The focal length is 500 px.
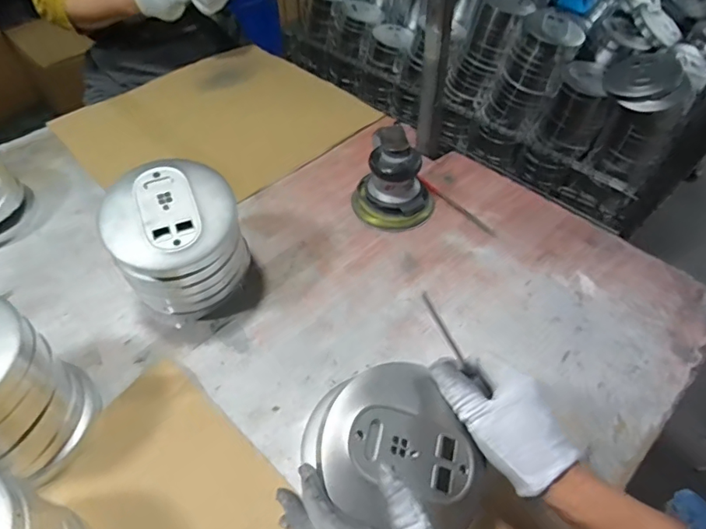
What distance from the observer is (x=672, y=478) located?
111.4 cm

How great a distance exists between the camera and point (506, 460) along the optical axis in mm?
364

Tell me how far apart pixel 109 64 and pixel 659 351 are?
1.181m

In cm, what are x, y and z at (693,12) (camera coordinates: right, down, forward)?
(79.1, -58.5, 115.9)

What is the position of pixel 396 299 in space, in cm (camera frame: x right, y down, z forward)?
(5.3, 4.3, 60.9)

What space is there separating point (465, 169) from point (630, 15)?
2.304 feet

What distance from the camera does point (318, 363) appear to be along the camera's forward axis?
552 mm

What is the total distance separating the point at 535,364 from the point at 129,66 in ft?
3.406

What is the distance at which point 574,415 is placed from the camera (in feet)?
1.639

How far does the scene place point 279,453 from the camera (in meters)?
0.485

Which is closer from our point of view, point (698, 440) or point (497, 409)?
point (497, 409)

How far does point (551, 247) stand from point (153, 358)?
1.683 ft

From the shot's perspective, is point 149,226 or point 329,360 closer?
point 149,226

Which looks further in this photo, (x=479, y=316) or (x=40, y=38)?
(x=40, y=38)

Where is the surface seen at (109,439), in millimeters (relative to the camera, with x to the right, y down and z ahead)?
(-240, 173, 490)

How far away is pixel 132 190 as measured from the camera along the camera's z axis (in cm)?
51.1

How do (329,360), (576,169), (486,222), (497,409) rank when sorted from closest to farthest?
(497,409) → (329,360) → (486,222) → (576,169)

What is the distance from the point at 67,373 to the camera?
50.9cm

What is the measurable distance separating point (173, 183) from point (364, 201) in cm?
27.4

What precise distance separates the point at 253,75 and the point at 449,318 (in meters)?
0.652

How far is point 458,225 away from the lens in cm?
68.4

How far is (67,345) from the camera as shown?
0.561 m

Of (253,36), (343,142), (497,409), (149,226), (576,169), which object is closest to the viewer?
(497,409)
